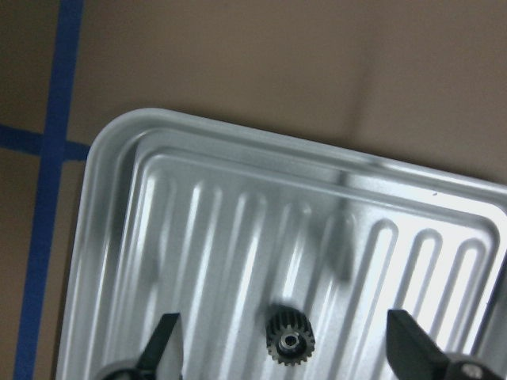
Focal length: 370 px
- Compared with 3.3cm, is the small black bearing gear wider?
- no
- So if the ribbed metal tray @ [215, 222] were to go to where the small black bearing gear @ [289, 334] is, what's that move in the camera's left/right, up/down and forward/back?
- right 3.3cm / down 5.0cm / back 0.1cm
